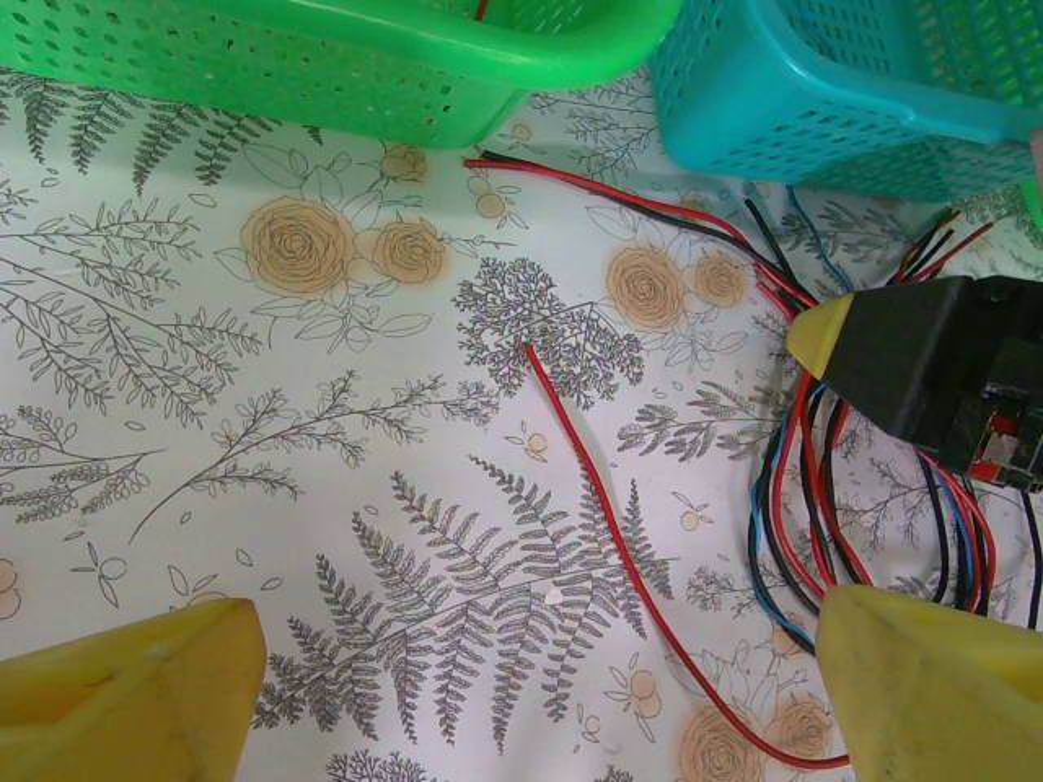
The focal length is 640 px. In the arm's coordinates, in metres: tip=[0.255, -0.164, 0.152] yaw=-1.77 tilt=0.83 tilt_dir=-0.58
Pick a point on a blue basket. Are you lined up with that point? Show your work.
Blue basket: at (900, 98)
Spot straight below the gripper: (388, 606)
Error right in the picture ≈ 0.144 m
Error up in the picture ≈ 0.161 m
Picture right, in the arm's axes = (cos(yaw), sin(yaw)) = (cos(-1.77), sin(-1.77)) = (-0.198, -0.980)
Picture up, in the arm's axes = (-sin(yaw), cos(yaw)) = (0.980, -0.198)
Move = error right × picture right + error up × picture up = 0.144 × (-0.198, -0.980) + 0.161 × (0.980, -0.198) = (0.129, -0.173) m
New position = tip + move = (0.255, -0.164) + (0.129, -0.173) = (0.384, -0.337) m
Length of the move = √(0.129² + (-0.173)²) = 0.216 m
Lined up (within 0.02 m)? 0.216 ≥ 0.02, so no
